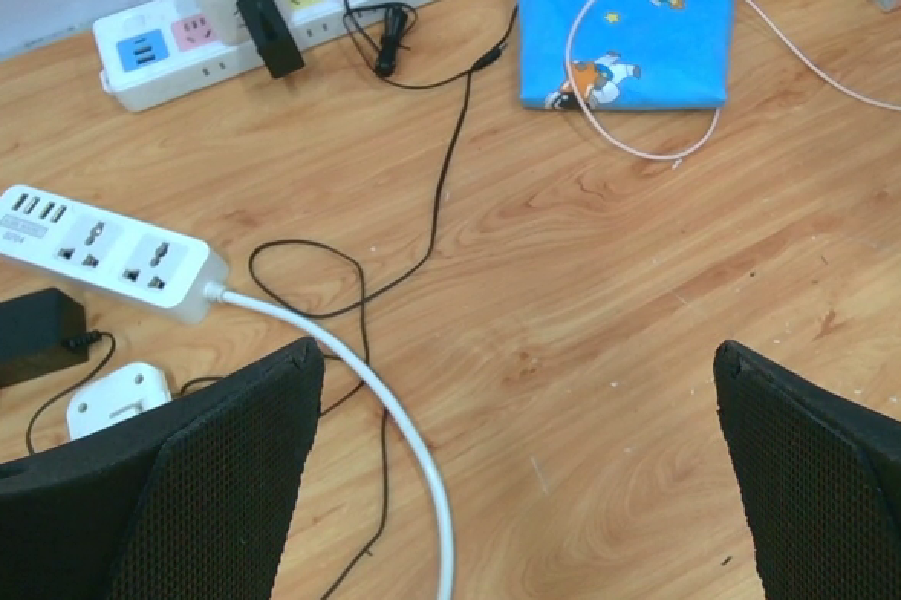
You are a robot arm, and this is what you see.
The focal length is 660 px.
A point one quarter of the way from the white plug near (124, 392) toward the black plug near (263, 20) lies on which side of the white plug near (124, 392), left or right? Right.
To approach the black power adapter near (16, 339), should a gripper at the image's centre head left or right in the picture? Left.
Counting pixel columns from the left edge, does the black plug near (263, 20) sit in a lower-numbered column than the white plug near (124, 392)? No.
